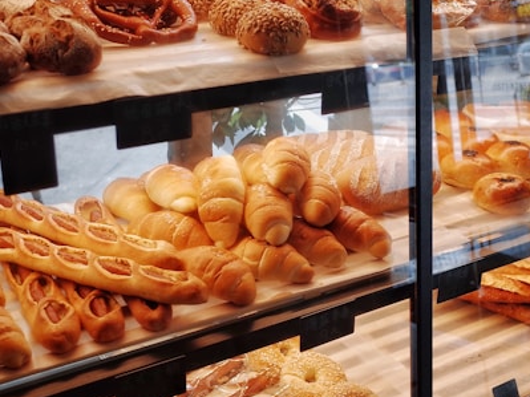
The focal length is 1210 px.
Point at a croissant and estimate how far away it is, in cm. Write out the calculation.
Pixel: (221, 198)
Edges: (217, 156), (225, 247)
Size in the image = sqrt((225 - 217)^2 + (247 - 156)^2) = 91 px
Actual size: about 11.6 cm
Depth = focal length * actual size / size in the image = 1210 * 11.6 / 91 = 154.2 cm
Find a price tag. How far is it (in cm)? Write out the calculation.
Pixel: (152, 121)
Edges: (116, 125), (190, 116)
Size in the image = sqrt((190 - 116)^2 + (125 - 116)^2) = 75 px
Actual size: about 8.4 cm
Depth = focal length * actual size / size in the image = 1210 * 8.4 / 75 = 135.5 cm
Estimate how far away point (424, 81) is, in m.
1.51
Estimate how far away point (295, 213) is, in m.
1.62
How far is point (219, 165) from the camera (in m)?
1.56
